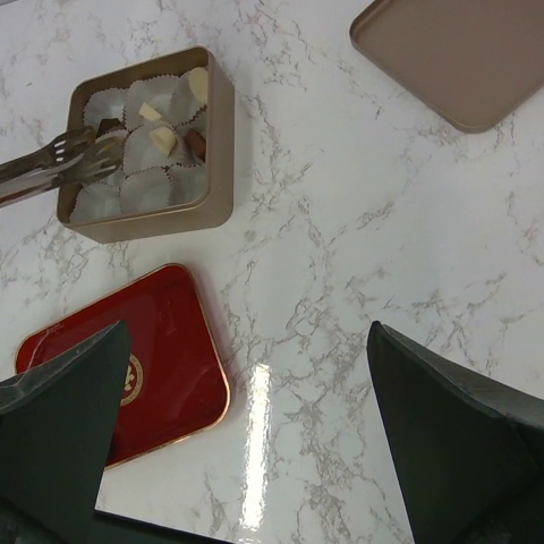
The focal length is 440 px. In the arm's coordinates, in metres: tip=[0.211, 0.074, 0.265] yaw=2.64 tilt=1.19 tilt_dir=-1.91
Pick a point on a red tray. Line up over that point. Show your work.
Red tray: pixel (175, 399)
Where the gripper would land: (360, 376)
Gap right in the picture ≈ -0.178 m
Gap up in the picture ≈ -0.017 m
Picture right, in the arm's axes = (cos(yaw), sin(yaw)) = (cos(2.64), sin(2.64)) = (-0.877, 0.481)
Picture up, in the arm's axes = (-sin(yaw), cos(yaw)) = (-0.481, -0.877)
Move = gap right × picture right + gap up × picture up = -0.178 × (-0.877, 0.481) + (-0.017) × (-0.481, -0.877) = (0.164, -0.071) m
Goal = tip + move = (0.211, 0.074) + (0.164, -0.071) = (0.375, 0.003) m
Distance to move = √(0.164² + (-0.071)²) = 0.179 m
Already lined up (within 0.02 m)? 0.179 ≥ 0.02, so no
